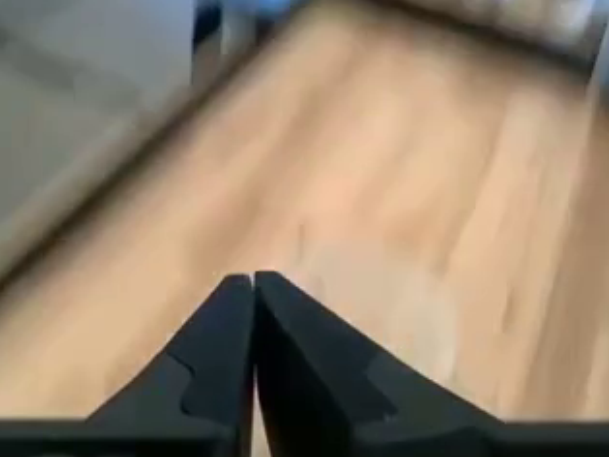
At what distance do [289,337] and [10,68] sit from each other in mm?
2115

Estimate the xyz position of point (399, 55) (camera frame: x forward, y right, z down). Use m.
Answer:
(0.691, 0.099, -0.187)

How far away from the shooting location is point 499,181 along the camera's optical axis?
574 millimetres

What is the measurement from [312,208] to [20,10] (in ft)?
6.787

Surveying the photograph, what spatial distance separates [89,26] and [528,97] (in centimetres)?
183.9

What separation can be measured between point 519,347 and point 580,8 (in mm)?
502

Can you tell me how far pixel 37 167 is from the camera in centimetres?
163.5

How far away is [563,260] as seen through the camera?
1.711ft

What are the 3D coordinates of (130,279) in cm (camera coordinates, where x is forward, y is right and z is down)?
(44.0, -12.5, 3.7)

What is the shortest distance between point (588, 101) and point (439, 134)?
0.179m

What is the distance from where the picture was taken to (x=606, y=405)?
0.442m

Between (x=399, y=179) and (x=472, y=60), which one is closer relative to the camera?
(x=399, y=179)

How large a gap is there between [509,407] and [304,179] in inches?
8.99

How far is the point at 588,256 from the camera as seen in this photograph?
529mm

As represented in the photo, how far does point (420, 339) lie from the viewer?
45.0 cm

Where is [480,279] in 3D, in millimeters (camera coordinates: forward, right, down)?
(495, 128, 37)

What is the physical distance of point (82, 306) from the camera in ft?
1.372

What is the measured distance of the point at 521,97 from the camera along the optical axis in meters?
0.666

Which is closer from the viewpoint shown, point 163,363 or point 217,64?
point 163,363

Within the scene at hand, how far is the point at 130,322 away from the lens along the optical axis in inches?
16.43

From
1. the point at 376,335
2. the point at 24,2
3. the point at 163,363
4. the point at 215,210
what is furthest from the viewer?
the point at 24,2

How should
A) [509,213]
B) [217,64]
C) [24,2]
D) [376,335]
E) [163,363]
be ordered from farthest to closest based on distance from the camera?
[24,2] → [217,64] → [509,213] → [376,335] → [163,363]

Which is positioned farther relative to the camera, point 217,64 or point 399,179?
point 217,64
